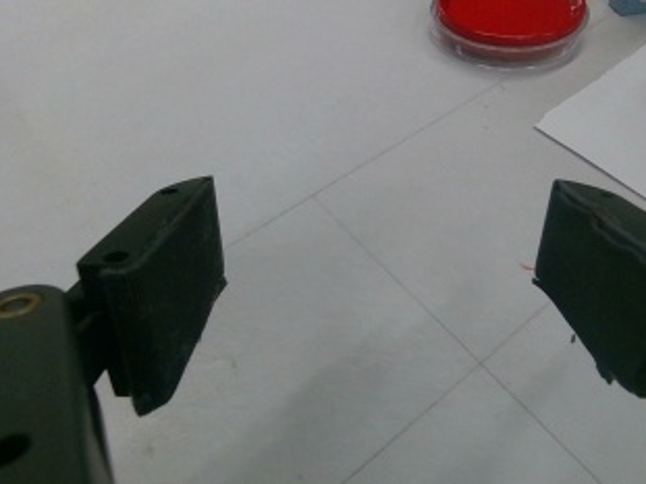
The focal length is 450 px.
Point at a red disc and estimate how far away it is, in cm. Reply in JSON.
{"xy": [505, 23], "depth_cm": 22.5}
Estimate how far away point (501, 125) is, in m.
0.202
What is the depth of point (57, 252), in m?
0.175
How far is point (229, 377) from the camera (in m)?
0.142
